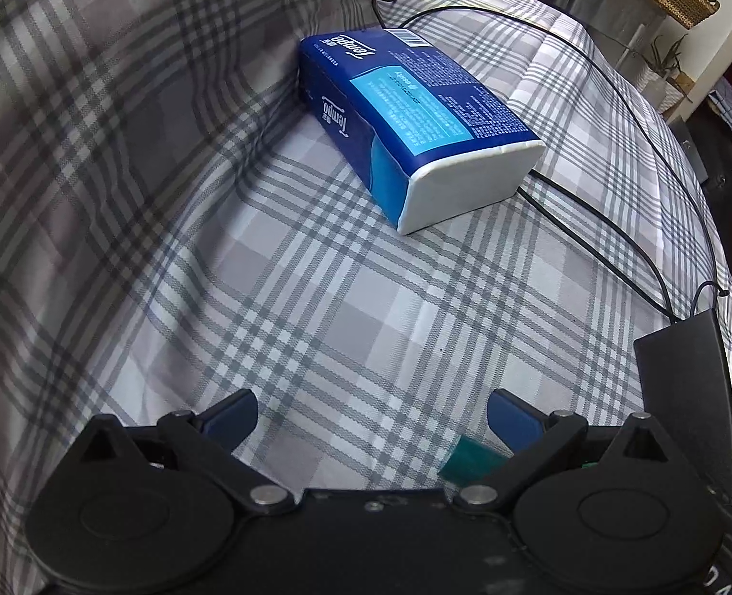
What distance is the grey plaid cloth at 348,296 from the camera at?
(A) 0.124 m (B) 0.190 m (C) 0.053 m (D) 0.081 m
B
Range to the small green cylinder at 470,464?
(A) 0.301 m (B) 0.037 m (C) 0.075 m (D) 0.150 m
D
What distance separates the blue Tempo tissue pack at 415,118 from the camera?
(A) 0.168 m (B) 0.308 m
A
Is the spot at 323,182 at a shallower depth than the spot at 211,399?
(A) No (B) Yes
A
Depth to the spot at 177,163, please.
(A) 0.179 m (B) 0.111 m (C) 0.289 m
A
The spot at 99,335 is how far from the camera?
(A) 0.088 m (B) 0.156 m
B
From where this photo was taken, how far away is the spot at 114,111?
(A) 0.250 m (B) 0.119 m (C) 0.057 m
B
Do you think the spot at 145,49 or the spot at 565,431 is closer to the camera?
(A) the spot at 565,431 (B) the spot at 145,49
A
